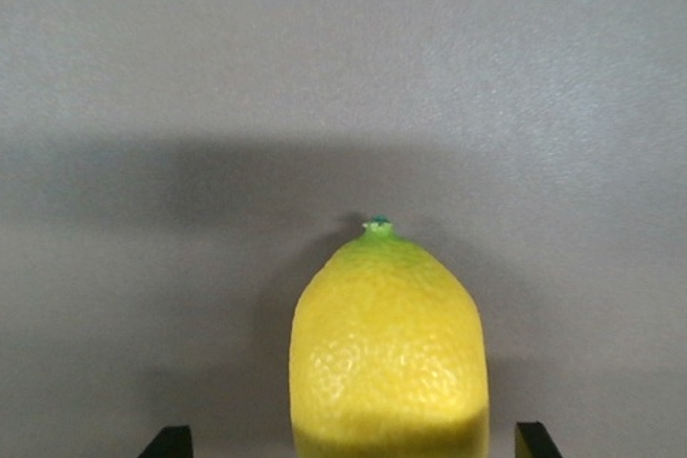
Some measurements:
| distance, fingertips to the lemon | 0.037 meters. |
